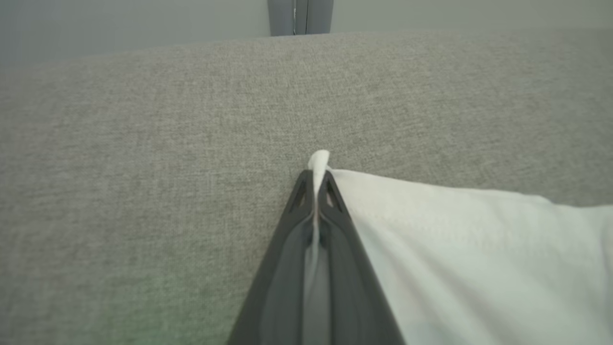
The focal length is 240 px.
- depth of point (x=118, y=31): 36.3 cm.
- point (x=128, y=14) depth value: 35.5 cm.
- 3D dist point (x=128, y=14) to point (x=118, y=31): 3.3 cm.
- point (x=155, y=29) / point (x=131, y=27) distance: 3.9 cm.
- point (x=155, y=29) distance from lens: 36.6 cm.
